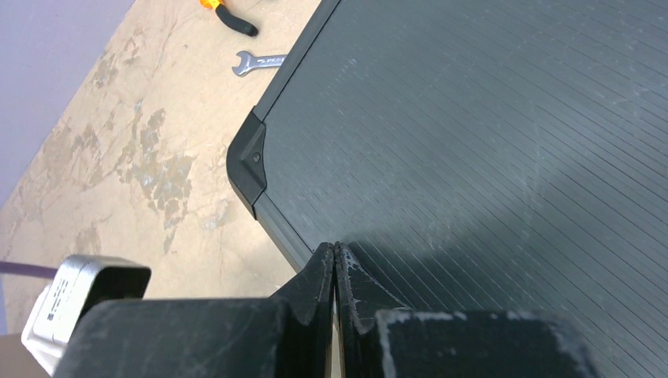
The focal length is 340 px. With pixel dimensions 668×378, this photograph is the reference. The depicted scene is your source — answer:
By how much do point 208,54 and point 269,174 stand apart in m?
0.261

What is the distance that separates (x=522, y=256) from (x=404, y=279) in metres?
0.043

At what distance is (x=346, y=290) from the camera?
0.297 ft

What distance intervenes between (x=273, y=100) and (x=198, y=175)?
0.223m

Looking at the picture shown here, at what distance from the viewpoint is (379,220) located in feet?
0.465

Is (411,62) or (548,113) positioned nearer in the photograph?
(548,113)

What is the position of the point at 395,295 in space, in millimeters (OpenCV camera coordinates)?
(22, 40, 135)

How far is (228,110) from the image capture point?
34.5cm

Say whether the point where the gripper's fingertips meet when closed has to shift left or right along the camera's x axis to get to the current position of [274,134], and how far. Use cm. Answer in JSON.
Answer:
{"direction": "left", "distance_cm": 3.2}

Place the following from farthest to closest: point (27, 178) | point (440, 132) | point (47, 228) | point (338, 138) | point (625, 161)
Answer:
point (27, 178) > point (47, 228) > point (338, 138) > point (440, 132) > point (625, 161)

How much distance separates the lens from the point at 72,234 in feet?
1.708

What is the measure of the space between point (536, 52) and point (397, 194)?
0.231ft

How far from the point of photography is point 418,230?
133mm

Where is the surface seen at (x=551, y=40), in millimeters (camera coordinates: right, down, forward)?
(72, -53, 116)

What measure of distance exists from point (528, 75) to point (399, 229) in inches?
2.84

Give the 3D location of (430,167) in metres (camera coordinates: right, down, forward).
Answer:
(0.035, -0.010, 0.133)

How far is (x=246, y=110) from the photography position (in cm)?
33.2

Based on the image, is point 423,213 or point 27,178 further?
point 27,178

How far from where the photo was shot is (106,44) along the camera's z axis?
19.39 inches

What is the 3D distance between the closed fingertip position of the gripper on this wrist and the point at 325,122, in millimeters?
61

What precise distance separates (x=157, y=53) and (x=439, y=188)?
0.429m

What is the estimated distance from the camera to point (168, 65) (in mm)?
407

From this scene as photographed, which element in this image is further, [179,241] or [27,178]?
[27,178]

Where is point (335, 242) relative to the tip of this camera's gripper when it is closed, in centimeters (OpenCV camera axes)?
(0.0, -0.4, 0.4)

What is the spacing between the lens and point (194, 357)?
1.18 inches

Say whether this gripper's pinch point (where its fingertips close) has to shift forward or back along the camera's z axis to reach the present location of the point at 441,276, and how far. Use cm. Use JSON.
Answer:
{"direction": "back", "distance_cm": 2.1}

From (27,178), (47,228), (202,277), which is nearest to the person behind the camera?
(202,277)
